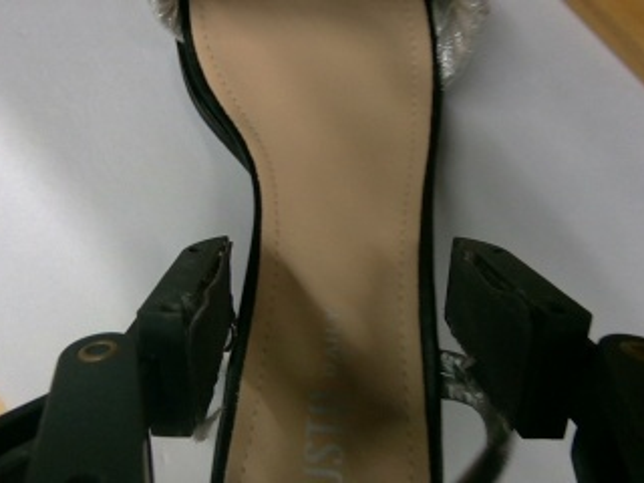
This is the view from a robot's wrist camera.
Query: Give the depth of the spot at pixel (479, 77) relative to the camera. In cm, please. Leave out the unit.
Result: 15.4
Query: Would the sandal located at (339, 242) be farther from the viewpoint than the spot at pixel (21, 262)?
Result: no
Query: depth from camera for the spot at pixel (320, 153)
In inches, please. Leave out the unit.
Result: 5.0
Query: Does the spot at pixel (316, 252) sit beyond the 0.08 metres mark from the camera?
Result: yes
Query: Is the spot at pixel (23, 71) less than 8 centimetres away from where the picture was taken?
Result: no
